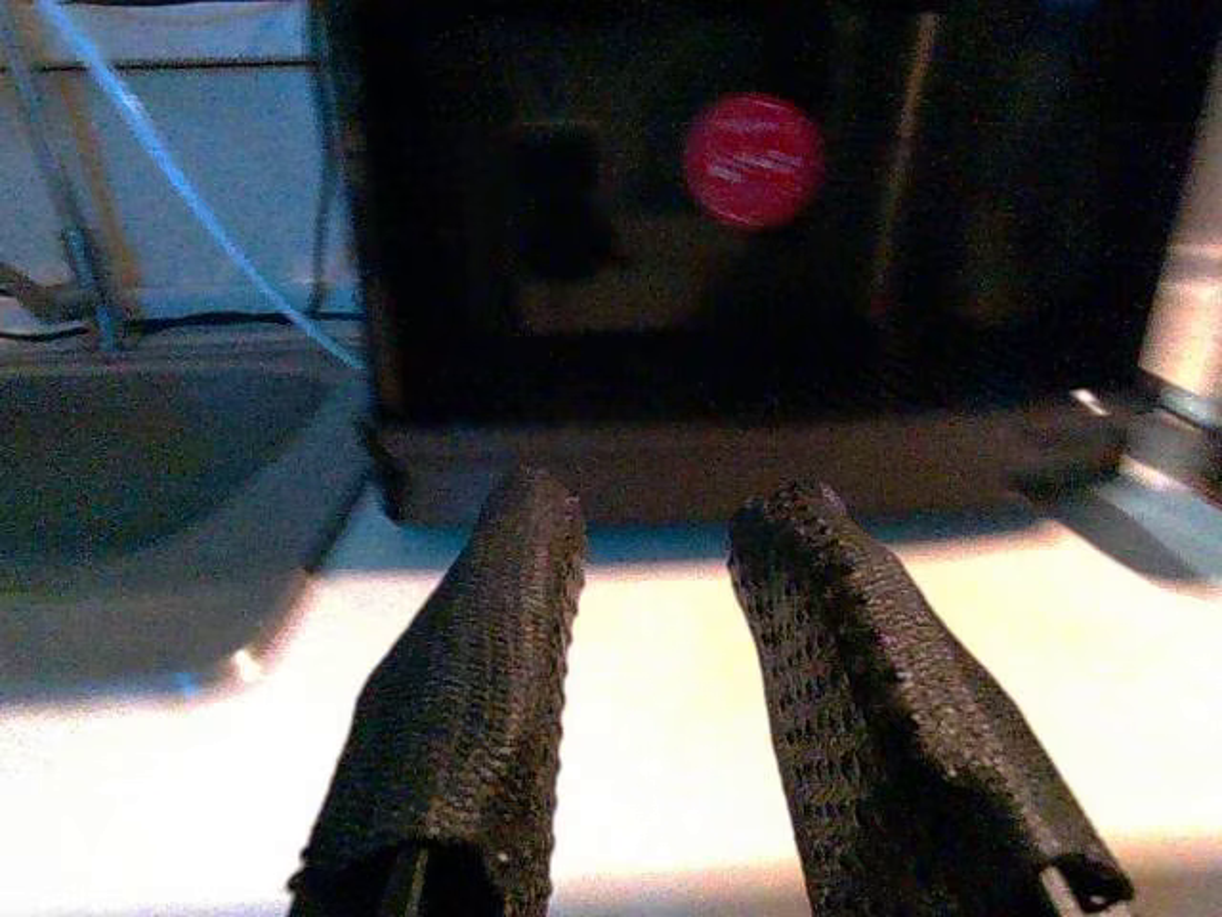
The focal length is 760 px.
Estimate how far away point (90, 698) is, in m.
0.211
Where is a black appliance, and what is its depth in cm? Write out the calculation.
Location: (726, 211)
Opposite edges: (359, 260), (1161, 260)
Span in the image = 1161 − 359 = 802 px
Physical span ≈ 29.8 cm
Depth = focal length × physical span ÷ span in the image = 760 × 29.8 ÷ 802 = 28.2 cm
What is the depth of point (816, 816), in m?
0.073
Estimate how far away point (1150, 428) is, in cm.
30.6
